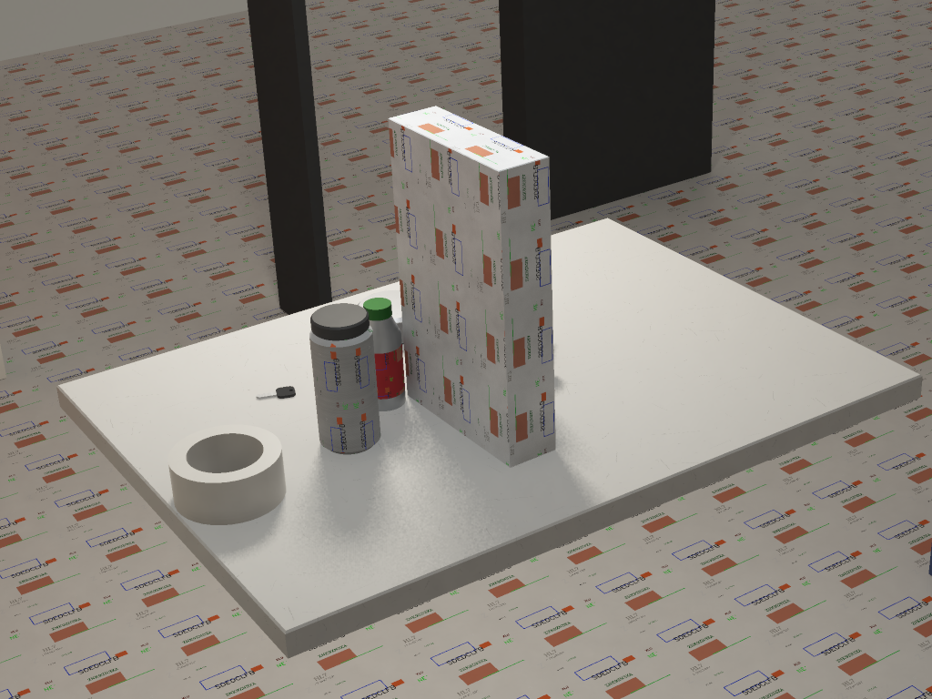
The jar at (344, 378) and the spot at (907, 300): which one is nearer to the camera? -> The jar at (344, 378).
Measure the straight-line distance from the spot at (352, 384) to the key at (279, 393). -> 0.18 metres.
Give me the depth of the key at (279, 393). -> 1.81 metres.
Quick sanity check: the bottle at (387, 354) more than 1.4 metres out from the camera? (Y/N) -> Y.
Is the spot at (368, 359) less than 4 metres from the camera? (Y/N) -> Y.
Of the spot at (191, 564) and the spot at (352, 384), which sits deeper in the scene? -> The spot at (191, 564).
